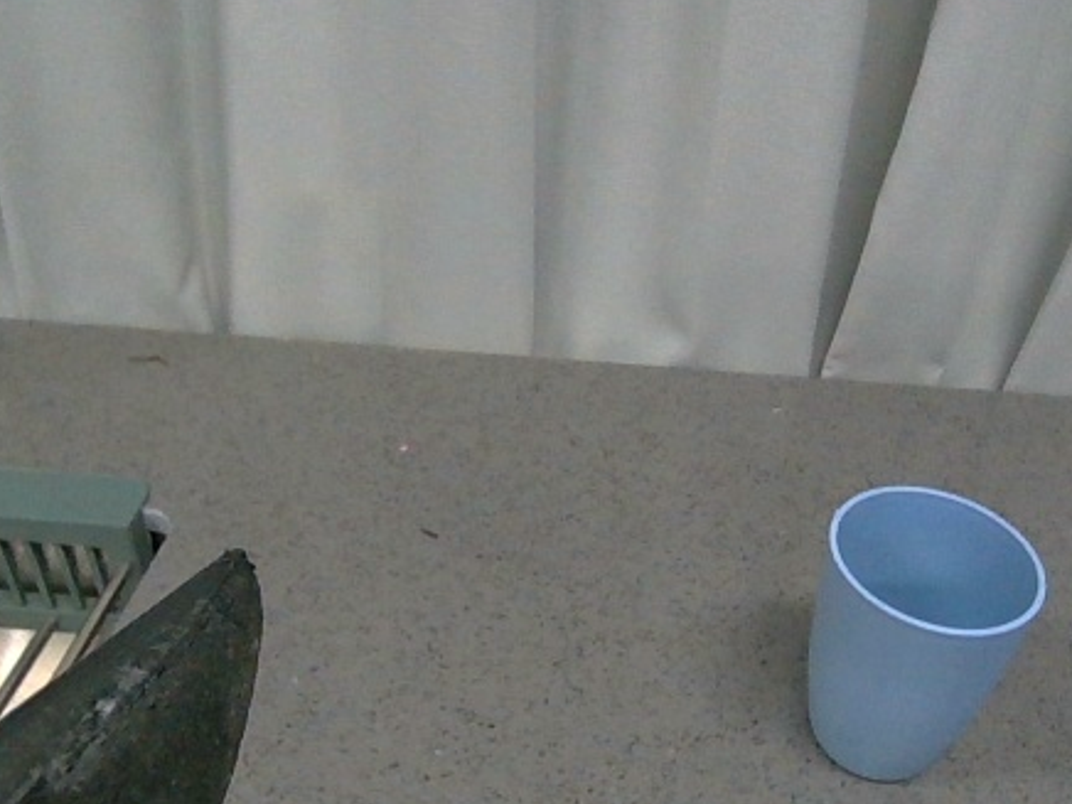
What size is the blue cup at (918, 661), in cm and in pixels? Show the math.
True size ≈ 11.8 cm
Edges: (896, 781), (950, 496)
Size in pixels = √((950 − 896)² + (781 − 496)²) = 290 px
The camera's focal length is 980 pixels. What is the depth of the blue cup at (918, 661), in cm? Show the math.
Distance from the camera = focal length × true size / size in pixels = 980 × 11.8 / 290 = 39.9 cm
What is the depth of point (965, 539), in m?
0.397
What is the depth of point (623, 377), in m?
0.656
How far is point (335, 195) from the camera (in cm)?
61.5
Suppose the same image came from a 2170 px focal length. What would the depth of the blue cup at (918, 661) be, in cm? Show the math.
Distance from the camera = focal length × true size / size in pixels = 2170 × 11.8 / 290 = 88.3 cm
